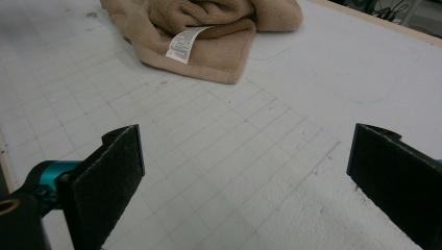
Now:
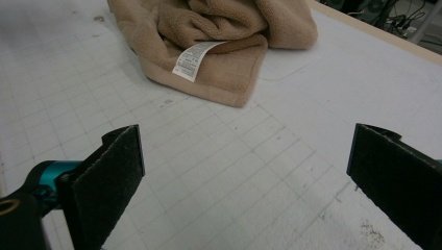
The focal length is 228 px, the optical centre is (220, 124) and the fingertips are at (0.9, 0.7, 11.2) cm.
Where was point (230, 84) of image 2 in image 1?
[221, 63]
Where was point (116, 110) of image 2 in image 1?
[113, 93]
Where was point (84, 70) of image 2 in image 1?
[81, 60]
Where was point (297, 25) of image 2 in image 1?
[282, 7]
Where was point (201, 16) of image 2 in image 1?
[191, 2]
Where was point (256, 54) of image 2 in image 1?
[246, 37]
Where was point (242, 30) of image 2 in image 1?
[230, 14]
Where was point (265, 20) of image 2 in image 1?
[251, 3]
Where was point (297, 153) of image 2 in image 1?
[289, 120]
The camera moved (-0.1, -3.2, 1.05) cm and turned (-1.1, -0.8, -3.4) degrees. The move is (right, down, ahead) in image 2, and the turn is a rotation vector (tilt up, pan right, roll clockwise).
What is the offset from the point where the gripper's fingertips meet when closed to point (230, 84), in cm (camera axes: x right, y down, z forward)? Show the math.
Match in image 1: (221, 63)
Lens distortion: small
With the camera's turn undone = (221, 63) rotated by (1.1, 0.8, 3.4) degrees = (228, 59)
Disparity in y = 59 - 84 = -25 px
Pixels from centre = 59 - 124 = -65 px
Depth = (focal length * move down - pixels from centre * move ahead) / disparity = (228 * (-3.2) - (-65) * 1.05) / (-25) = (-729.6 - (-68.25)) / (-25) = -661.35 / (-25) = 26.5 cm
Right of the camera = (x - centre x) * depth / focal length = (230 - 220) * 26.5 / 228 = 1.2 cm
Down from the camera = (y - centre y) * depth / focal length = (84 - 124) * 26.5 / 228 = -4.6 cm
From the fingertips = (right, down, depth) - fingertips = (1.2, -4.6, 26.5) - (0.9, 0.7, 11.2) = (0.3, -5.3, 15.3) cm
Would the fingertips close on that exact spot? no
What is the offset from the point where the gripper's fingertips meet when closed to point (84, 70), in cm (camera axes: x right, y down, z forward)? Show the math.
Match in image 1: (81, 60)
Lens distortion: small
With the camera's turn undone = (81, 60) rotated by (1.1, 0.8, 3.4) degrees = (89, 48)
Disparity in y = 48 - 70 = -22 px
Pixels from centre = 48 - 124 = -76 px
Depth = (focal length * move down - pixels from centre * move ahead) / disparity = (228 * (-3.2) - (-76) * 1.05) / (-22) = (-729.6 - (-79.8)) / (-22) = -649.8 / (-22) = 29.5 cm
Right of the camera: about -17.8 cm
Down from the camera: about -7.1 cm
From the fingertips = (right, down, depth) - fingertips = (-17.8, -7.1, 29.5) - (0.9, 0.7, 11.2) = (-18.7, -7.8, 18.3) cm
Would the fingertips close on that exact spot? no
